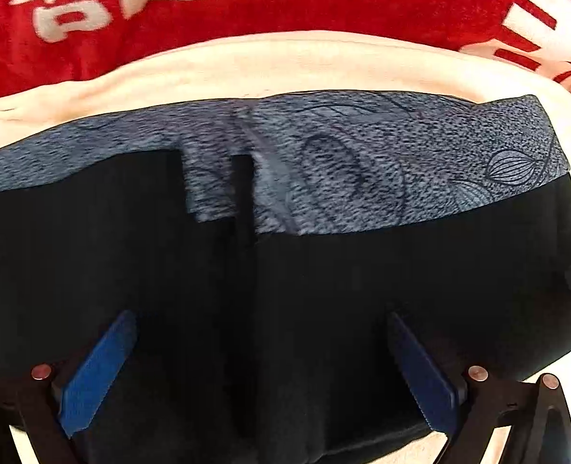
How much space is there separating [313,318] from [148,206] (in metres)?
0.082

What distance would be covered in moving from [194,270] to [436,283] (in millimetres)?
97

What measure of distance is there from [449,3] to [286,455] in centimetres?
26.3

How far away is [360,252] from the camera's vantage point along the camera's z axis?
11.0 cm

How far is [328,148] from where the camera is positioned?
11.2 centimetres

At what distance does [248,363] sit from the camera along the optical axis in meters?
0.096

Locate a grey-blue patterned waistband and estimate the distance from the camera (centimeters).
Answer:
(376,163), 11.3 centimeters

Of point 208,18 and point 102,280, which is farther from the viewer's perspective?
point 208,18

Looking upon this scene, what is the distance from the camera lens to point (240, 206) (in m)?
0.111

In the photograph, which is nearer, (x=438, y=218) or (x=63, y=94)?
(x=438, y=218)

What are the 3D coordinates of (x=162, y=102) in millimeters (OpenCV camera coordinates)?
(-75, -79, 159)

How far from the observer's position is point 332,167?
111mm

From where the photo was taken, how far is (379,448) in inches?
3.88

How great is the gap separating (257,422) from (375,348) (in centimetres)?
5.0

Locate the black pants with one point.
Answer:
[245,303]

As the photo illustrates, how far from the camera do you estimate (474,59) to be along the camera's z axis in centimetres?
18.0

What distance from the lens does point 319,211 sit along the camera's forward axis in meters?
0.110

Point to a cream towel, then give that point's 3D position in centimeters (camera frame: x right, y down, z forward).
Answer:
[303,66], at (1.3, -10.2, 16.4)

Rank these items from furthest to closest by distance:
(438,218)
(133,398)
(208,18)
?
(208,18)
(438,218)
(133,398)

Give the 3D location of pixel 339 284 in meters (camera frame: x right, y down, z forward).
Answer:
(0.020, 0.019, 0.106)
